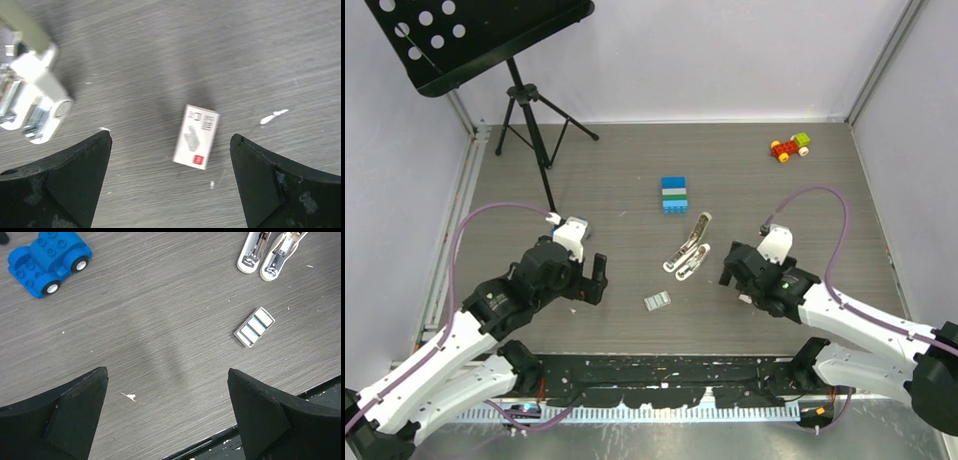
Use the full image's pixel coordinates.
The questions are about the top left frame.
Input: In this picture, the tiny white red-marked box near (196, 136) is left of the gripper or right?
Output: right
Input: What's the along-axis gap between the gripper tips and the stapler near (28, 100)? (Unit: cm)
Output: 6.5cm
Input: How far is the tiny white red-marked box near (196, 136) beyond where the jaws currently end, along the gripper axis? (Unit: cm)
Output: 2.1cm
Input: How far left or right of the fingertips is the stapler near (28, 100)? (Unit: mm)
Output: left 149mm
